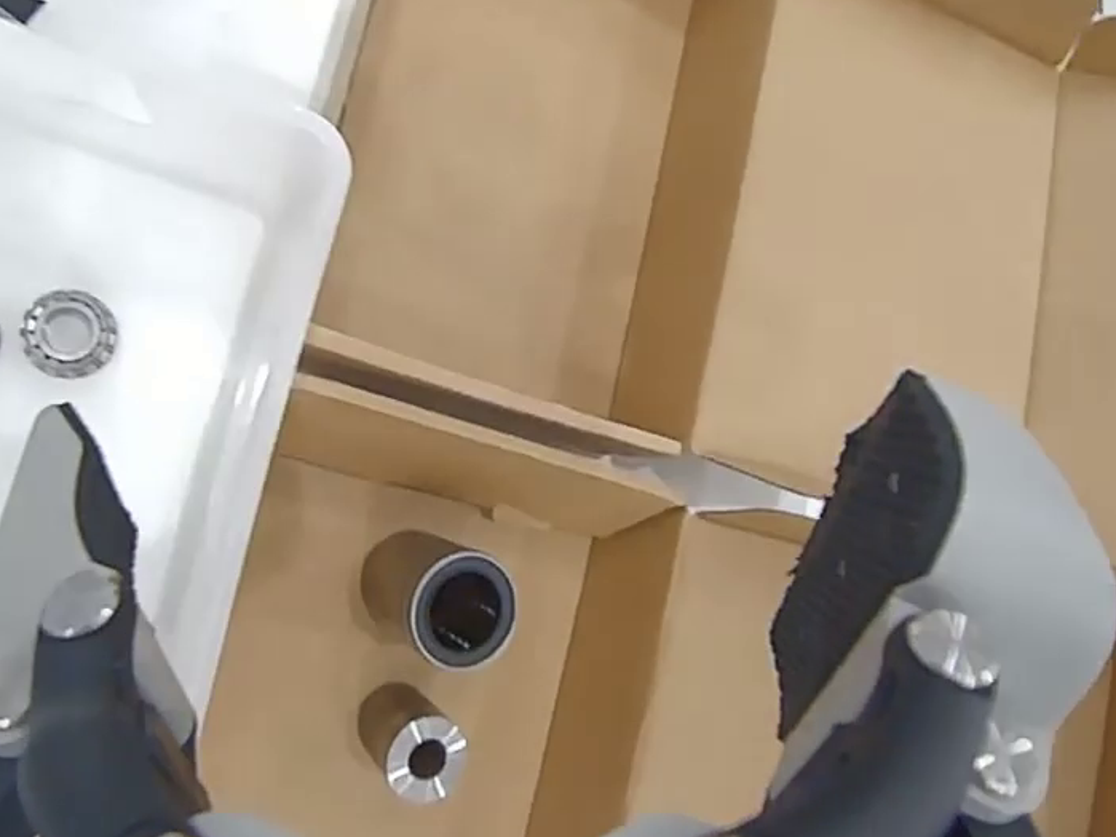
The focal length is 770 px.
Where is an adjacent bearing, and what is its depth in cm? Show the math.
Location: (72, 331)
Endpoints: (69, 289), (69, 377)
Size in pixels = 377 - 289 = 88 px
Real size ≈ 3.7 cm
Distance = focal length * real size / size in pixels = 770 * 3.7 / 88 = 32.4 cm
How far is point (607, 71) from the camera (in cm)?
45.0
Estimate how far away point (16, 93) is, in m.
0.333
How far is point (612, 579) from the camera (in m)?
0.410
